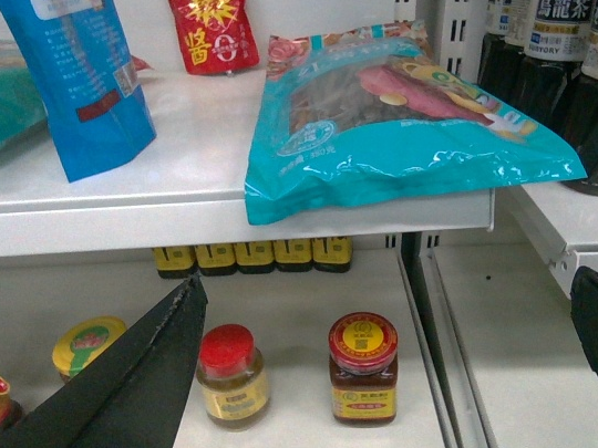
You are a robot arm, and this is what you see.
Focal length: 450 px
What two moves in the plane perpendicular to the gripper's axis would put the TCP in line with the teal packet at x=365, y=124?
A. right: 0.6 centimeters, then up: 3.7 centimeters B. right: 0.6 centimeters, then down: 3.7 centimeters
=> B.
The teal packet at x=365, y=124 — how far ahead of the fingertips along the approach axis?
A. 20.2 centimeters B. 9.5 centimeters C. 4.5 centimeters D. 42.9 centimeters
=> A.
